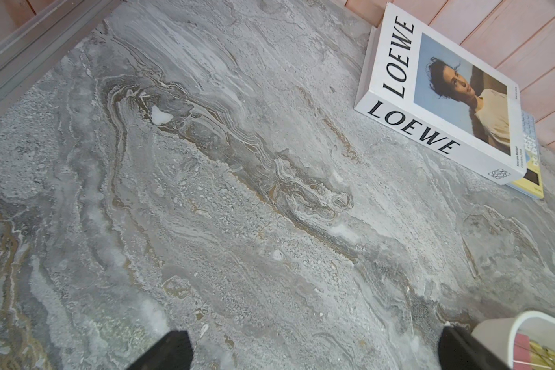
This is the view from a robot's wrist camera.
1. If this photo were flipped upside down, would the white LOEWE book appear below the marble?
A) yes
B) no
A
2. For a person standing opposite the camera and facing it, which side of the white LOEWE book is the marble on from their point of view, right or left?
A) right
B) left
A
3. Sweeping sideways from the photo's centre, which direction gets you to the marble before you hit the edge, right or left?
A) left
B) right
A
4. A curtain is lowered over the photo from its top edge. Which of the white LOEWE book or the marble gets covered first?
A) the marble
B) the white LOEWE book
B
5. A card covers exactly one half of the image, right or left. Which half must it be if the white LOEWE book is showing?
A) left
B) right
A
